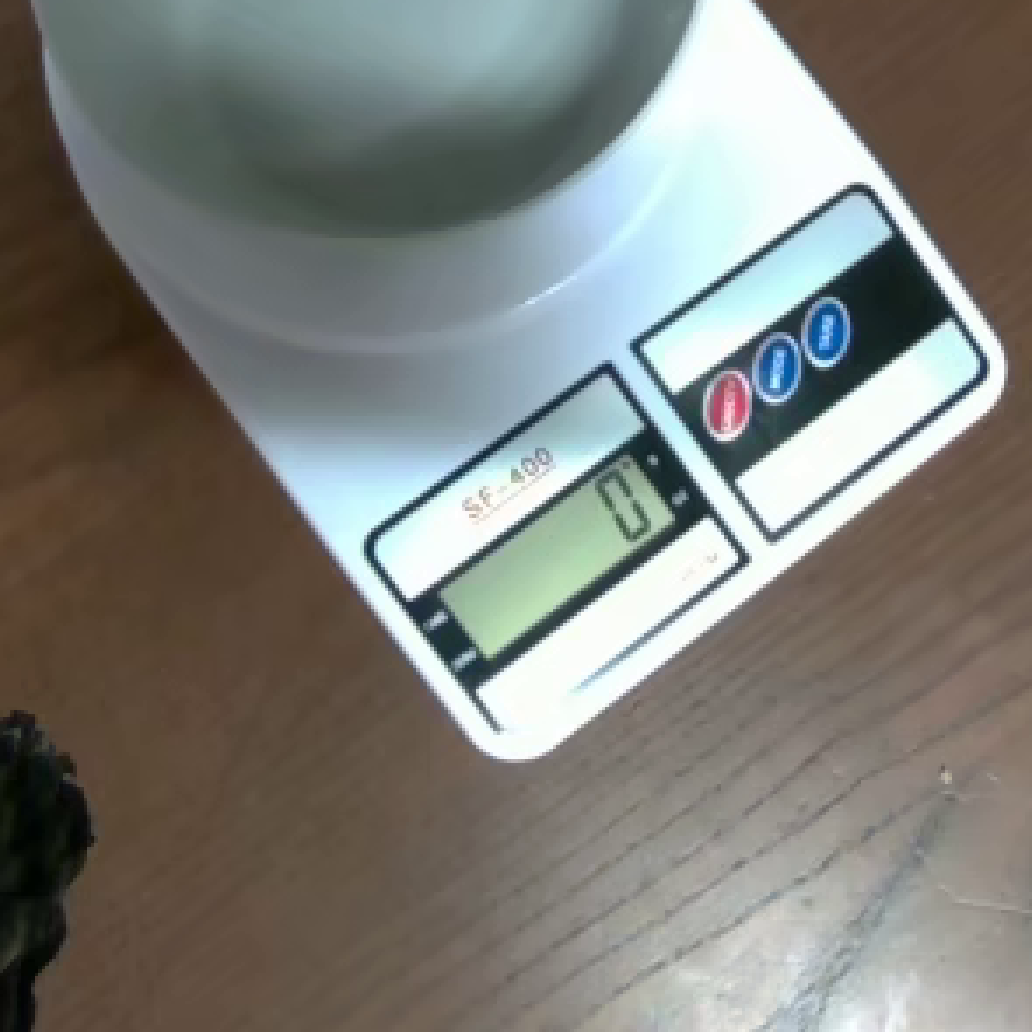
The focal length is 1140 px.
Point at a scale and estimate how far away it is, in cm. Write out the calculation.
Pixel: (564, 467)
Endpoints: (255, 441), (793, 56)
Span in pixels = sqrt((793 - 255)^2 + (441 - 56)^2) = 662 px
Physical span ≈ 14.9 cm
Distance from the camera = focal length * physical span / span in pixels = 1140 * 14.9 / 662 = 25.7 cm
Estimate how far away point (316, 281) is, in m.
0.228
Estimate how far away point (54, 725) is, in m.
0.254
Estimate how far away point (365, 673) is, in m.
0.261
